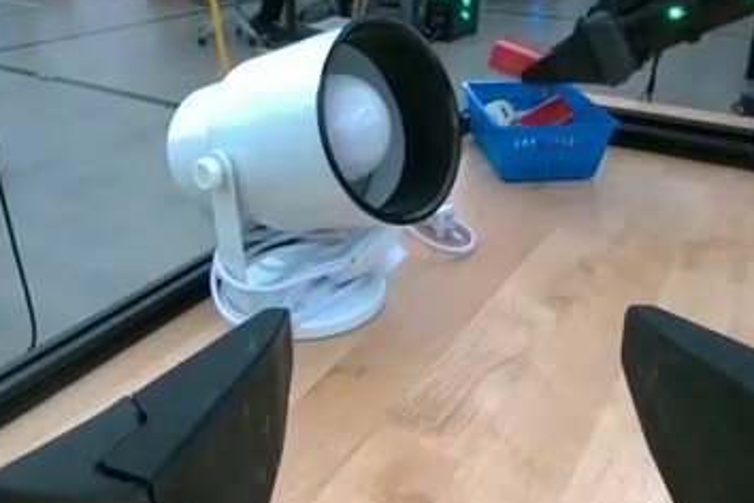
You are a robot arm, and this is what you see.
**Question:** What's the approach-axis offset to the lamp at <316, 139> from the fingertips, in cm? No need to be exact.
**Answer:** 22 centimetres.

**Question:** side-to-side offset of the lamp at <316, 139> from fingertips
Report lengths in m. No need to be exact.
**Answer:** Left by 0.05 metres.

